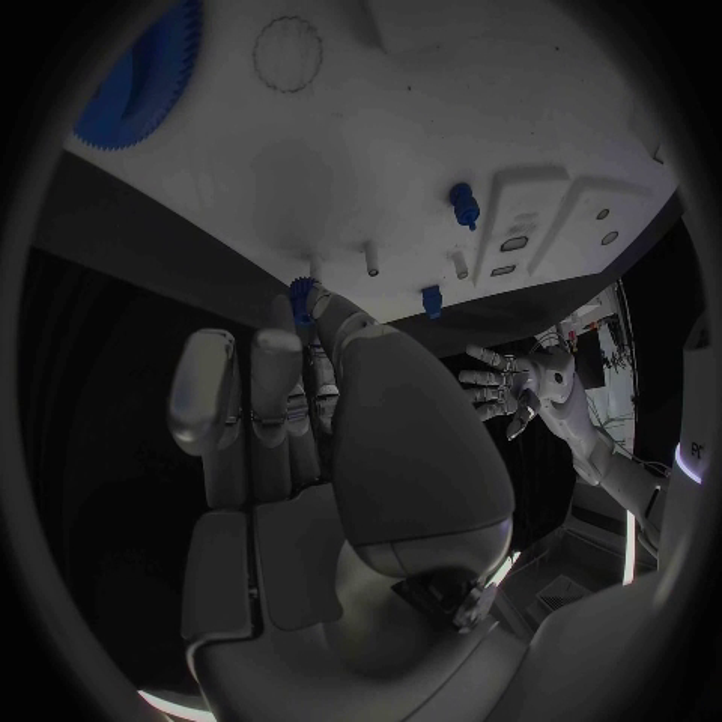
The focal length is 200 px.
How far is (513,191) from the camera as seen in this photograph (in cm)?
7.9

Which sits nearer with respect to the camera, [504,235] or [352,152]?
[352,152]

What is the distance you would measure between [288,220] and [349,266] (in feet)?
0.20

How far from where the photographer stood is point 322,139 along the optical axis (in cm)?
6.5

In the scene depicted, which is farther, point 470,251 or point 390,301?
point 390,301

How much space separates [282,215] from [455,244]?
12.4cm

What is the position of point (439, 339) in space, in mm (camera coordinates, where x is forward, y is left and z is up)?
(402, -176, 35)

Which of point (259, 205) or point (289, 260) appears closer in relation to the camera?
point (259, 205)

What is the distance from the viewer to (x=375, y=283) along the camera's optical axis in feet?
0.60

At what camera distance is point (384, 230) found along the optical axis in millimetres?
121

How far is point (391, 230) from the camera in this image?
0.12 m

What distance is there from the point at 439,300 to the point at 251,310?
19.6 centimetres

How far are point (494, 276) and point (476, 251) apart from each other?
0.04 m

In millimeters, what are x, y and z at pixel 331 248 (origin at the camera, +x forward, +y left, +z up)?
(131, 17, 61)

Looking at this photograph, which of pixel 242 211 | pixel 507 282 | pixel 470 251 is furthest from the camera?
pixel 507 282

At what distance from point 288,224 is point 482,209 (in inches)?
4.81

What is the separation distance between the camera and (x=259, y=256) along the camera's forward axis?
124 millimetres

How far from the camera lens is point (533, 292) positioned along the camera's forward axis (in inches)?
8.53

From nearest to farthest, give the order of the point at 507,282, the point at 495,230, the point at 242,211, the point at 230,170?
the point at 230,170 < the point at 242,211 < the point at 495,230 < the point at 507,282

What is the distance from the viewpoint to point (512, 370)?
0.947 ft

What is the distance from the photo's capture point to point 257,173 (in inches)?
2.83

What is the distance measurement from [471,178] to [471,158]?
0.01 metres

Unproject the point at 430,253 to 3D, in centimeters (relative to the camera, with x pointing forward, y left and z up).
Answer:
(14.6, -6.0, 6.8)
